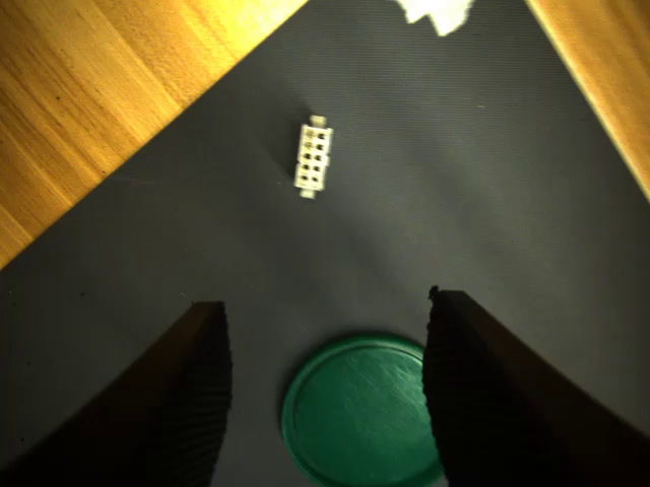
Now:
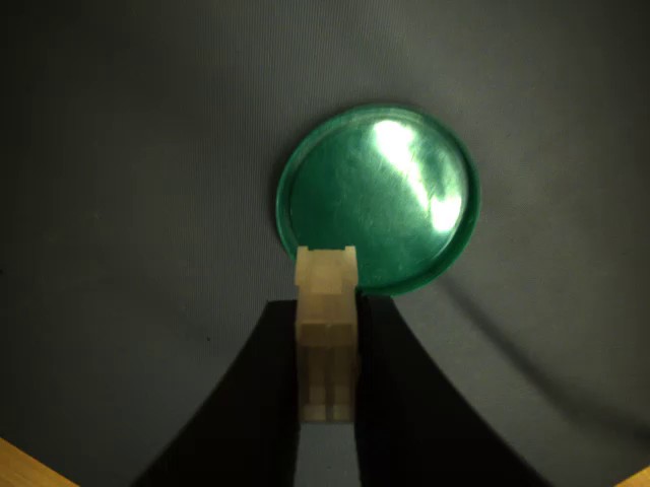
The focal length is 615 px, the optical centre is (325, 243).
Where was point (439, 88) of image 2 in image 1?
[448, 269]
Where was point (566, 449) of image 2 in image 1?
out of view
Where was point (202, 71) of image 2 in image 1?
[224, 236]
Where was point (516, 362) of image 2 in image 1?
out of view
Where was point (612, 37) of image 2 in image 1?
[616, 237]
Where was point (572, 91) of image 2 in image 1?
[576, 282]
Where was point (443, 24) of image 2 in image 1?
[455, 213]
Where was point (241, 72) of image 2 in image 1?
[261, 239]
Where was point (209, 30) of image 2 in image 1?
[235, 201]
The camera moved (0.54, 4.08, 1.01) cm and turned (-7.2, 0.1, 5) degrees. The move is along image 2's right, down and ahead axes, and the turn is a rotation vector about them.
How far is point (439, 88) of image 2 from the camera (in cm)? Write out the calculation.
Same point in image 1: (448, 269)
Lens distortion: small
With the camera's turn undone = (448, 269) rotated by (7.2, -0.1, -5) degrees = (446, 181)
Parallax in y = 181 - 88 = 93 px
Pixels from centre = 181 - 243 = -62 px
Depth = (focal length * move down - pixels from centre * move ahead) / parallax = (615 * 4.08 - (-62) * 1.01) / 93 = (2509.2 - (-62.62)) / 93 = 2571.82 / 93 = 27.7 cm
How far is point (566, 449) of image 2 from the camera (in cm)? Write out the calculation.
Same point in image 1: out of view, so can't triangulate
Depth: about 35.1 cm
